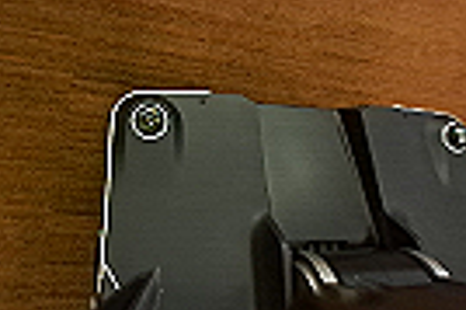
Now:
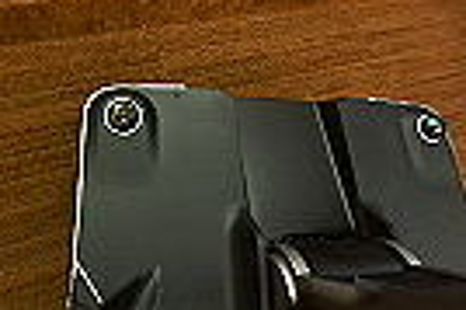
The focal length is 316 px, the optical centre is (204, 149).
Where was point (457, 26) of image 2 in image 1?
out of view
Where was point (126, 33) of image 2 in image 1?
[213, 22]
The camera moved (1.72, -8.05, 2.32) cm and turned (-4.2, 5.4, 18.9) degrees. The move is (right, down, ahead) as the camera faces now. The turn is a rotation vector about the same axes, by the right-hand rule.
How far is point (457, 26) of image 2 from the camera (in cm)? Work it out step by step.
Match in image 1: out of view, so can't triangulate
Estimated depth ≈ 107.8 cm
